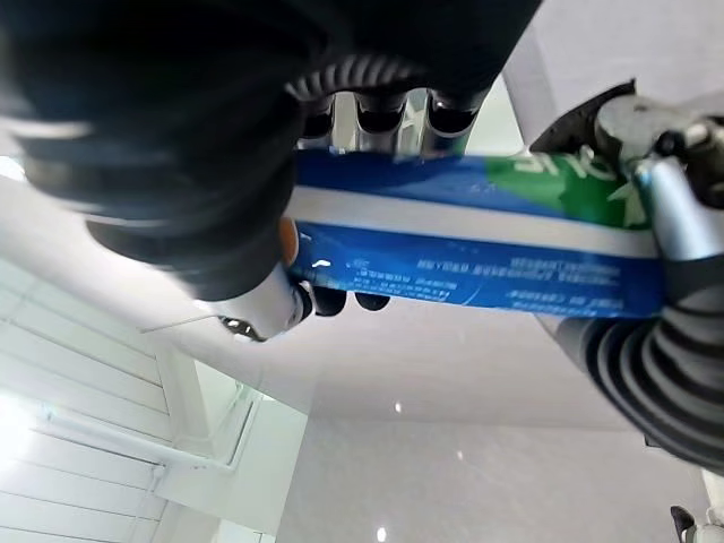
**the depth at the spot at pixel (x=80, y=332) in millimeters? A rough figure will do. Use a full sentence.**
Looking through the camera, the spot at pixel (x=80, y=332) is about 1856 millimeters away.

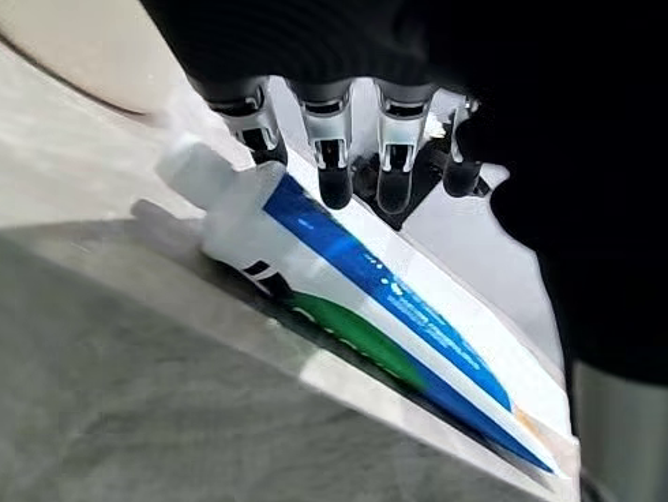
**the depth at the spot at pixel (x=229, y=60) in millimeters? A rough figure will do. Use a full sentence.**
Looking through the camera, the spot at pixel (x=229, y=60) is about 82 millimeters away.

